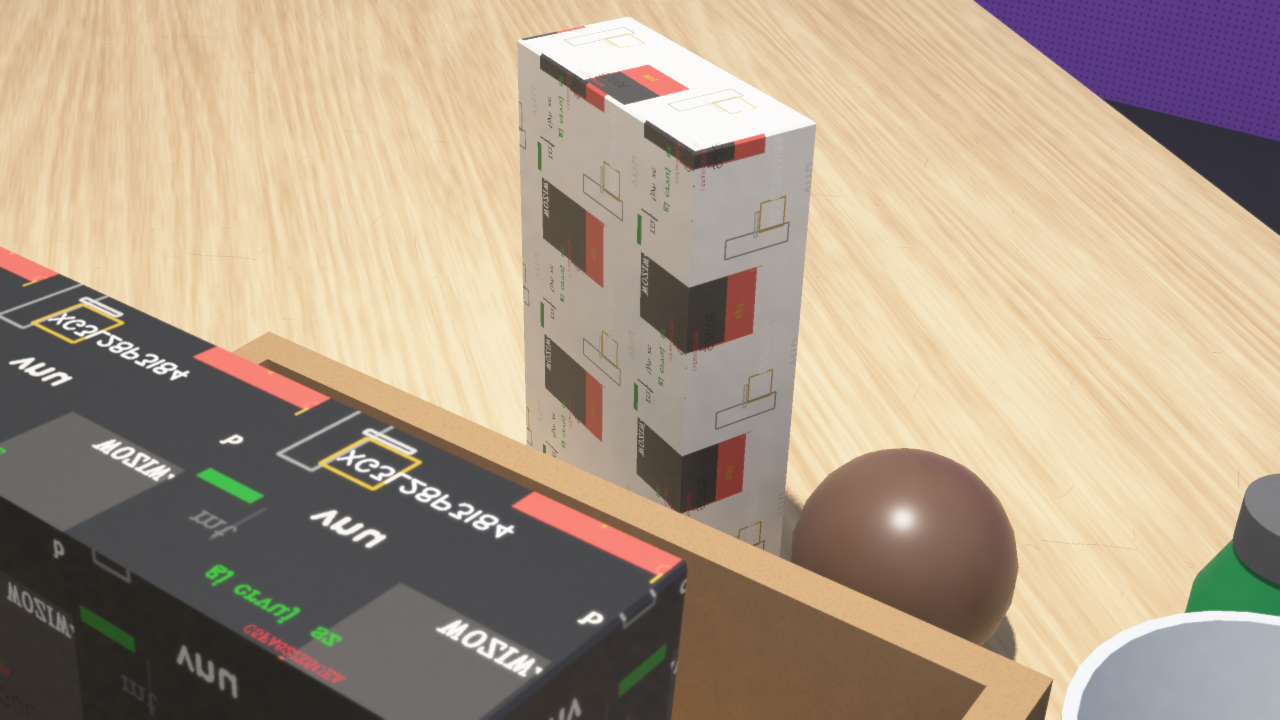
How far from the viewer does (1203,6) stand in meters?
2.895

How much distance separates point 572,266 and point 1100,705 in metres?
0.210

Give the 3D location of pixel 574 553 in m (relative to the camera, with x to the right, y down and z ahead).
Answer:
(-0.010, 0.030, 0.244)

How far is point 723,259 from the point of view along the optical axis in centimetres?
42.6

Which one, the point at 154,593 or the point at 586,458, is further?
the point at 586,458

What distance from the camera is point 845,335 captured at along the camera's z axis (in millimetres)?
642

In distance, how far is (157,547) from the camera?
0.238 m

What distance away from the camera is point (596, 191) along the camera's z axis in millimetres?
453

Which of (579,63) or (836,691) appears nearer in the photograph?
(836,691)

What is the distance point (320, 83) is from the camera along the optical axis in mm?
855

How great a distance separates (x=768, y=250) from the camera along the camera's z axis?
1.422ft

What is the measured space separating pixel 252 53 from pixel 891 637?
63.0cm

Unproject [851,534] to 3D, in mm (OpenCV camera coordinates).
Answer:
(59, 49, 443)

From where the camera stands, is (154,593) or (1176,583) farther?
(1176,583)

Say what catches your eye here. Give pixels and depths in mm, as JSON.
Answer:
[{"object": "box", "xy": [662, 271], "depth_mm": 433}]

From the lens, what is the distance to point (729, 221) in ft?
1.379

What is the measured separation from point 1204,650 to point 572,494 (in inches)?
6.46

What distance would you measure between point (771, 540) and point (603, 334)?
0.280 feet
